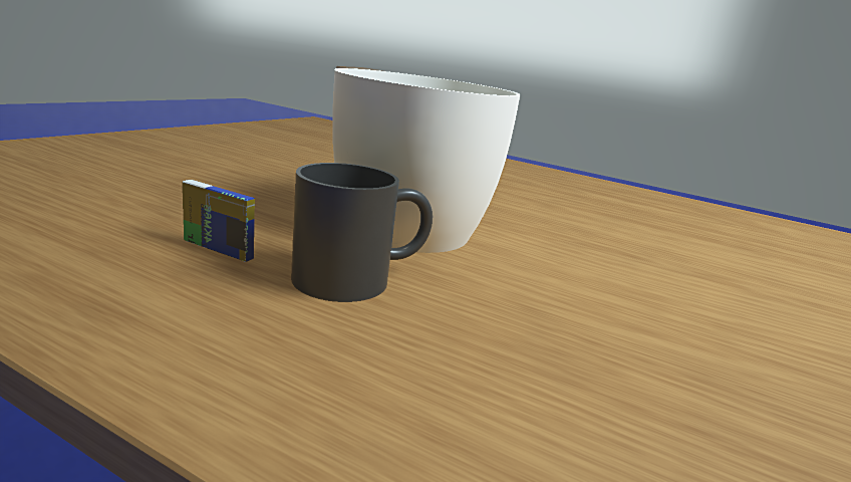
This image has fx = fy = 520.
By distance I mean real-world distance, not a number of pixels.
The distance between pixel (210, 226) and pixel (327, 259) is 12.7 cm.
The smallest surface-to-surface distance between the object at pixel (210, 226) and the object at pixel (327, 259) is 3.9 cm.
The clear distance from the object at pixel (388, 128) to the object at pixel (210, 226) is 9.4 cm.
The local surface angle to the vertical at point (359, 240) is 0°.
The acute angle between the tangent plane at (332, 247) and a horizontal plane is 90°.
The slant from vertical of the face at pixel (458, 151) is 4°.
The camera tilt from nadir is 70°.
